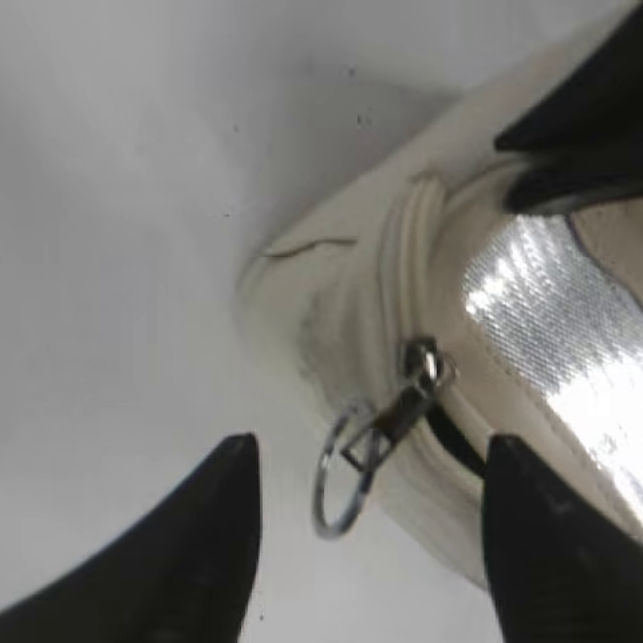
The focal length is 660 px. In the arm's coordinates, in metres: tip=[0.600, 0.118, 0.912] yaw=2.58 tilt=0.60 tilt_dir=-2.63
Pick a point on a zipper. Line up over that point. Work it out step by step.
Zipper: at (399, 288)
Going straight down, the gripper lands at: (250, 442)
Error right in the image ≈ 0.005 m
Error up in the image ≈ 0.039 m
Image right, in the arm's axes = (cos(yaw), sin(yaw)) = (cos(2.58), sin(2.58)) = (-0.846, 0.533)
Image up, in the arm's axes = (-sin(yaw), cos(yaw)) = (-0.533, -0.846)
Move = error right × image right + error up × image up = 0.005 × (-0.846, 0.533) + 0.039 × (-0.533, -0.846) = (-0.025, -0.030) m
Target = tip + move = (0.600, 0.118) + (-0.025, -0.030) = (0.575, 0.088) m
Distance to move = √((-0.025)² + (-0.030)²) = 0.039 m
Lined up before the move (within 0.02 m)? 0.039 ≥ 0.02, so no
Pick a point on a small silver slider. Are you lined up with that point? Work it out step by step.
Small silver slider: at (422, 369)
Going straight down, the gripper lands at: (250, 442)
Error right in the image ≈ 0.010 m
Error up in the image ≈ 0.023 m
Image right, in the arm's axes = (cos(yaw), sin(yaw)) = (cos(2.58), sin(2.58)) = (-0.846, 0.533)
Image up, in the arm's axes = (-sin(yaw), cos(yaw)) = (-0.533, -0.846)
Move = error right × image right + error up × image up = 0.010 × (-0.846, 0.533) + 0.023 × (-0.533, -0.846) = (-0.021, -0.014) m
Target = tip + move = (0.600, 0.118) + (-0.021, -0.014) = (0.579, 0.104) m
Distance to move = √((-0.021)² + (-0.014)²) = 0.025 m
Lined up (within 0.02 m)? 0.025 ≥ 0.02, so no
